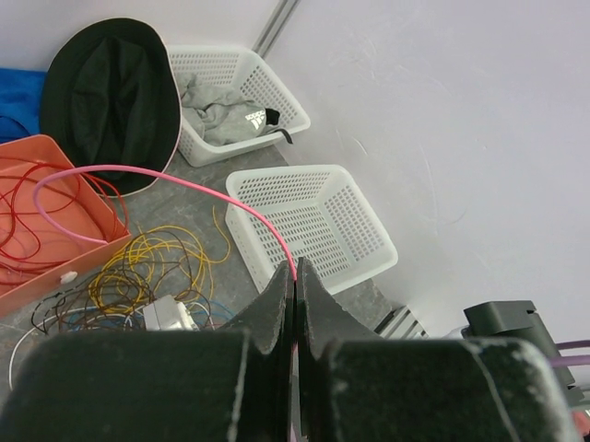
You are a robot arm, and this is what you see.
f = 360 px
[request] How far away from the viewer does point (6, 194) sit, in inches?
[reply] 19.8 inches
[request] Point (186, 20) or point (363, 145), farther from camera?
[reply] point (363, 145)
[request] How far is point (376, 211) from me, looking through this camera, in inches?
[reply] 33.7 inches
[request] Distance between point (376, 211) and point (186, 20) please
Use inches.
[reply] 22.6 inches
